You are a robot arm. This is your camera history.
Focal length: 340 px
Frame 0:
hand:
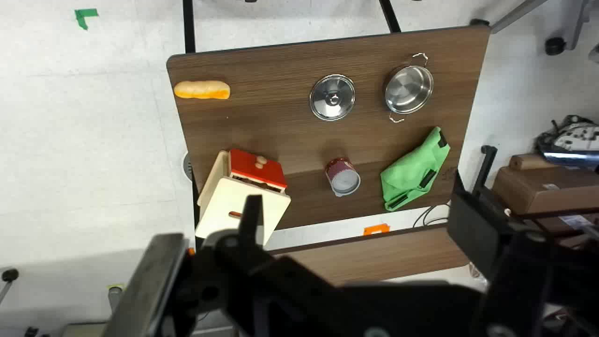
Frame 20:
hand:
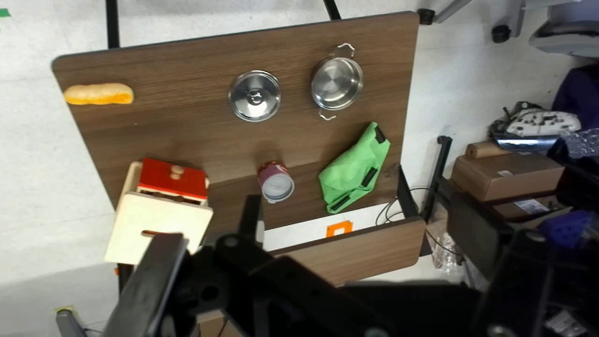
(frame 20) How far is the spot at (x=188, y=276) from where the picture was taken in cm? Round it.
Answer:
~10 cm.
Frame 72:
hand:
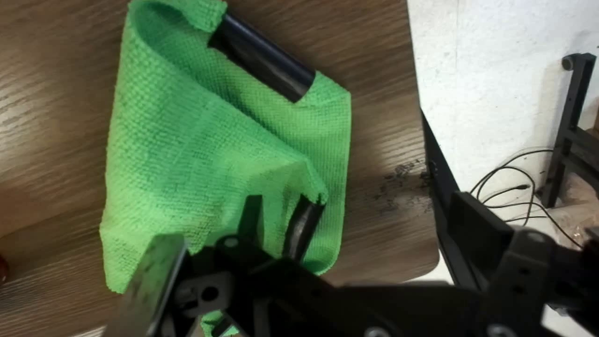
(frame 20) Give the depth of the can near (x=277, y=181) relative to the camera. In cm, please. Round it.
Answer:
~71 cm.
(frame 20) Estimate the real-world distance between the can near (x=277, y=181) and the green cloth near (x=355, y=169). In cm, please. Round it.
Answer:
~18 cm.
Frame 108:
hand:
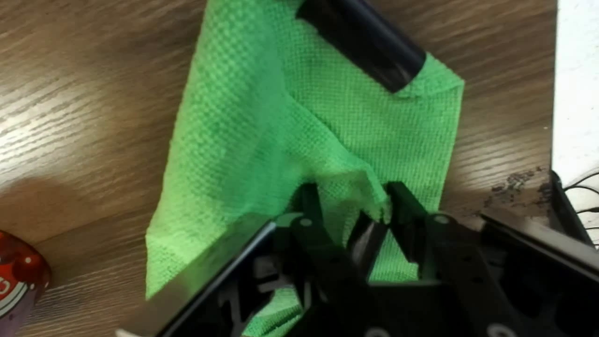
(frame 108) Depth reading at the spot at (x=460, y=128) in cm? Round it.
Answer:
~15 cm.
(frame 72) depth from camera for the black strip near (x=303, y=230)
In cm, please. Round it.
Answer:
~21 cm.
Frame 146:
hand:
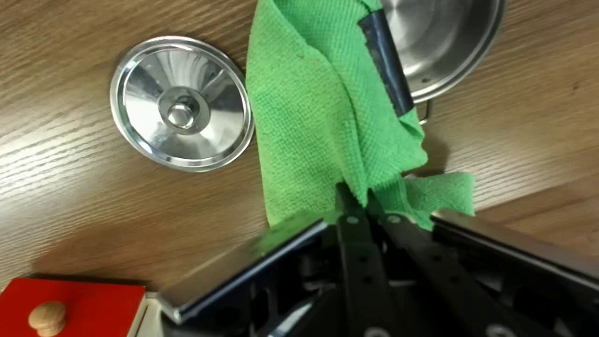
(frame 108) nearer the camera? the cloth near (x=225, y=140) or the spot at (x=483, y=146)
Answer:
The cloth near (x=225, y=140).
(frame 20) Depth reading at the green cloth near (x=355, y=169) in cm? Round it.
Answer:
~76 cm.
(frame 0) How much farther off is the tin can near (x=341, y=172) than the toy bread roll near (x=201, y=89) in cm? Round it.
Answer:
~11 cm.
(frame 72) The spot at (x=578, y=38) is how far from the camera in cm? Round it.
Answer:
~90 cm.
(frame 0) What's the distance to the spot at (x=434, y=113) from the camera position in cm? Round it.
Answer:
~77 cm.
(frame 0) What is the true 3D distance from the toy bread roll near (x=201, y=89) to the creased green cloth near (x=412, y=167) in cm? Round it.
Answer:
~50 cm.
